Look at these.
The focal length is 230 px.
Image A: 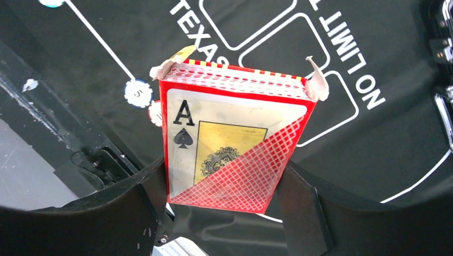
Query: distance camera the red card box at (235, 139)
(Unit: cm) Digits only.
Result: 11.3
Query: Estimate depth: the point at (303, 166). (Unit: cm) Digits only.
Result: 33.6
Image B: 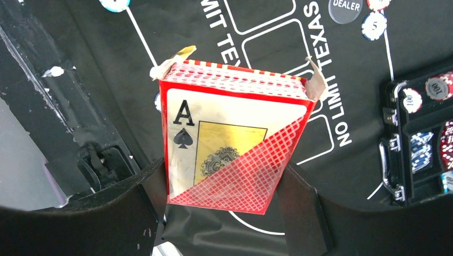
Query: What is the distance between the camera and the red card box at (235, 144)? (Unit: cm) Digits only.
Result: 11.0
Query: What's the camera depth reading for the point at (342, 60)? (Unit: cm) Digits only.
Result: 36.2
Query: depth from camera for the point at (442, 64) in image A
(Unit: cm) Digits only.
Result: 25.4
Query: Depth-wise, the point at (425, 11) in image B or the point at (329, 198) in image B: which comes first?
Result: point at (329, 198) in image B
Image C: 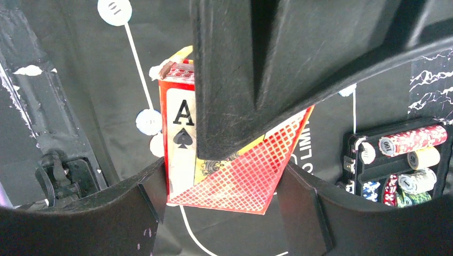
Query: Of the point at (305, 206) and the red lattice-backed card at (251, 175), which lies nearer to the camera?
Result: point at (305, 206)
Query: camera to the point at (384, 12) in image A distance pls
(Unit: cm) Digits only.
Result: 25.3
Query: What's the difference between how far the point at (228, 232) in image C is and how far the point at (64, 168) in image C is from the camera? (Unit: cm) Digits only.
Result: 9.8
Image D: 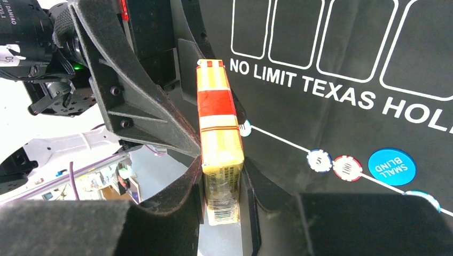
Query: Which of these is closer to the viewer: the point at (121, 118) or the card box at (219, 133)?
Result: card box at (219, 133)
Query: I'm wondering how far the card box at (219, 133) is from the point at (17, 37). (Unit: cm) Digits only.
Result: 17.7
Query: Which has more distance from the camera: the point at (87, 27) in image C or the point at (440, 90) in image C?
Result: point at (440, 90) in image C
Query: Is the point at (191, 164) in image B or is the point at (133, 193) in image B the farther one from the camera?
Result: point at (191, 164) in image B
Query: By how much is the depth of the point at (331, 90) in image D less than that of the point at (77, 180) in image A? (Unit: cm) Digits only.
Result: 6.8
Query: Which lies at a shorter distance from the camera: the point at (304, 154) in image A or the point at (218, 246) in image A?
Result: point at (304, 154) in image A
